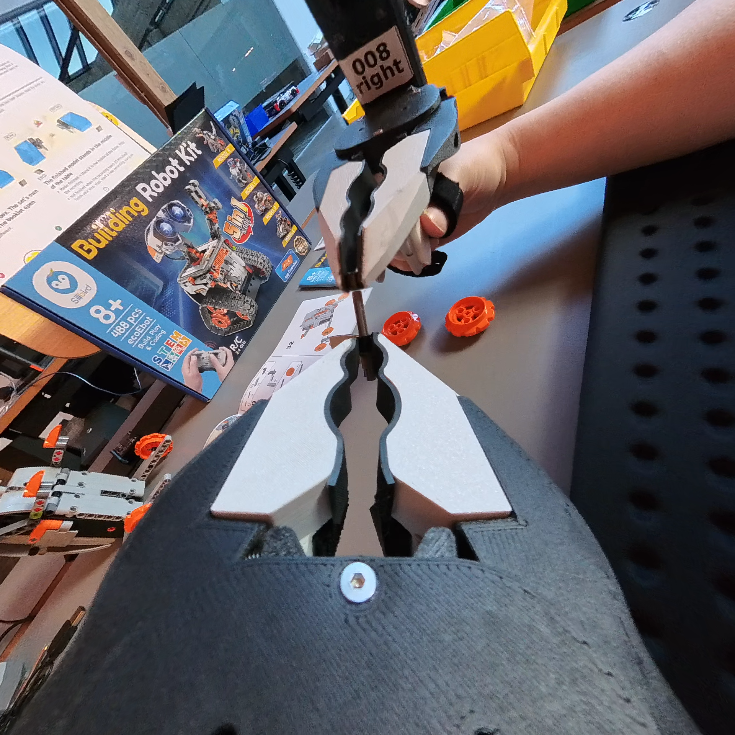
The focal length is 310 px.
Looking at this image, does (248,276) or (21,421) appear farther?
(21,421)

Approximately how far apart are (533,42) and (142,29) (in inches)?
210.75

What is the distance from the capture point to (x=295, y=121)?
2.18 m

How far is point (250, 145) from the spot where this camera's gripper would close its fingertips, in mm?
2712

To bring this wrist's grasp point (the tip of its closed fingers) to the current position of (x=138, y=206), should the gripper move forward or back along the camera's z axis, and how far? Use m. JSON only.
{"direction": "forward", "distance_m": 0.200}

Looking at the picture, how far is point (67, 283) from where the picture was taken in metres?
0.31

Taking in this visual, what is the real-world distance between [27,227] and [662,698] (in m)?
0.61

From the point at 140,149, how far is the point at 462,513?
65.3 cm

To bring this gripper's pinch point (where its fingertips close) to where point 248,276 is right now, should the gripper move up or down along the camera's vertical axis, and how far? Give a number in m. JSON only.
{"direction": "up", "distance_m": 0.121}

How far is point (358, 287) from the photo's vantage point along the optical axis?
142 millimetres

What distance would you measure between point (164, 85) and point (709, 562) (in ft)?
12.14

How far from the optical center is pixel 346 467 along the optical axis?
245 mm

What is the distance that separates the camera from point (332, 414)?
94 mm

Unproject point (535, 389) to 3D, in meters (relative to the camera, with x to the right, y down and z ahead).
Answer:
(0.109, 0.015, 0.200)

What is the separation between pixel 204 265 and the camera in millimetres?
409

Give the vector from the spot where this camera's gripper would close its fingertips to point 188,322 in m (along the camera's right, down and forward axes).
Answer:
(-0.232, -0.043, 0.247)

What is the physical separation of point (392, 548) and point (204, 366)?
1.144 ft

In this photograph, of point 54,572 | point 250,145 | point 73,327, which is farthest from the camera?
point 250,145

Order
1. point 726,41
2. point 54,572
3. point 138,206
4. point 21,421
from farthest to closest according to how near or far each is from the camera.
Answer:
point 21,421 > point 54,572 > point 138,206 > point 726,41

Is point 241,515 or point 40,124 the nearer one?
point 241,515

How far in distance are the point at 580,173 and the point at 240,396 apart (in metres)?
0.40

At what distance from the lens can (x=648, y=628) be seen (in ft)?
0.36

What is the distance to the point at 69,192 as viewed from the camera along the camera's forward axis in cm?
41.0

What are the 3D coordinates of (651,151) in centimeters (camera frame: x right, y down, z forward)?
(19.1, -14.5, 20.8)

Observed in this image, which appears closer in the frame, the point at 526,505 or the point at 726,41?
the point at 526,505

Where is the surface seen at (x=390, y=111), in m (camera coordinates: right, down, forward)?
(0.014, -0.163, 0.196)

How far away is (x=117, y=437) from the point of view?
538mm
